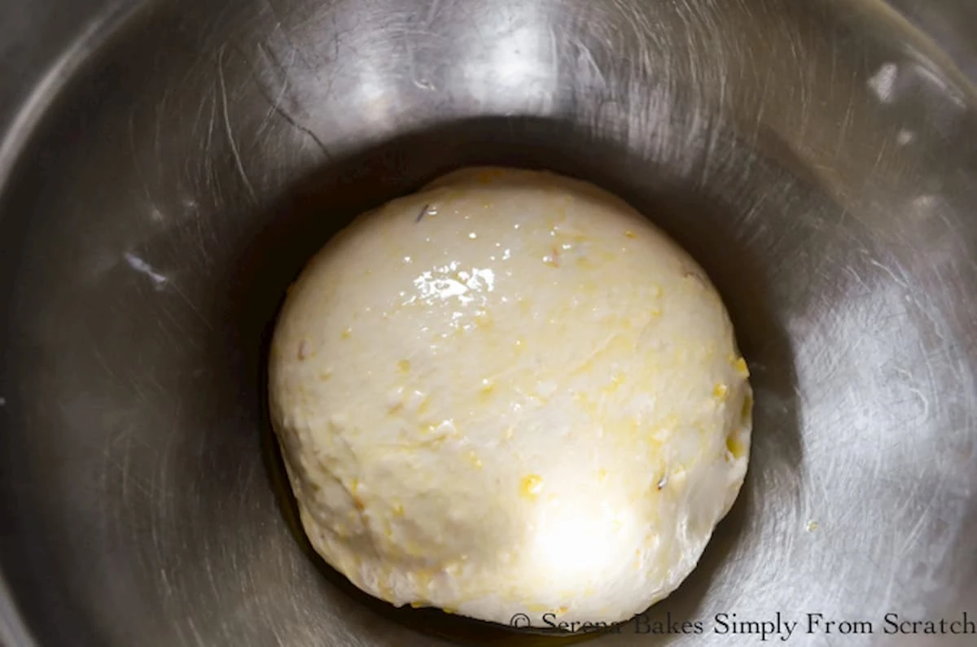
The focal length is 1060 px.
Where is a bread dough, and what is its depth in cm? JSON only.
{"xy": [508, 403], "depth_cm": 33.0}
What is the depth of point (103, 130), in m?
0.320
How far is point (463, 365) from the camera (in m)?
0.332
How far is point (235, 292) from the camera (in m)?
0.366
